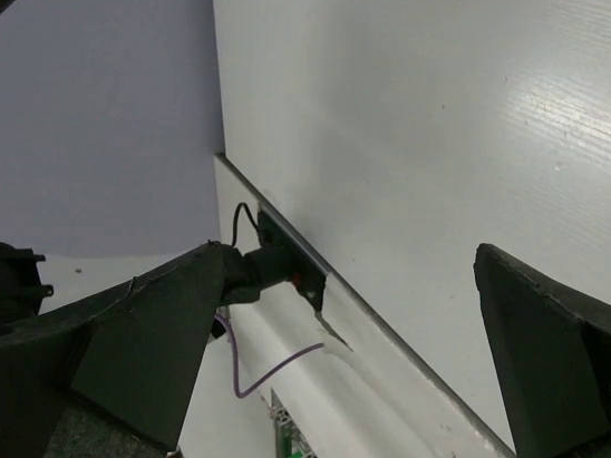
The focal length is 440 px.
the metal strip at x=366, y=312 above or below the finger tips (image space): below
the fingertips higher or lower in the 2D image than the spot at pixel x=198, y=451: higher
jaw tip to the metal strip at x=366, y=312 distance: 42.2 cm
